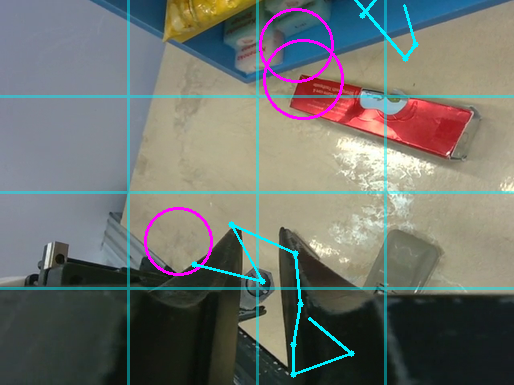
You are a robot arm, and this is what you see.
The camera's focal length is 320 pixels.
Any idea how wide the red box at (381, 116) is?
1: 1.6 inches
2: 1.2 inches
1
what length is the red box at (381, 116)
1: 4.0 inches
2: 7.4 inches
2
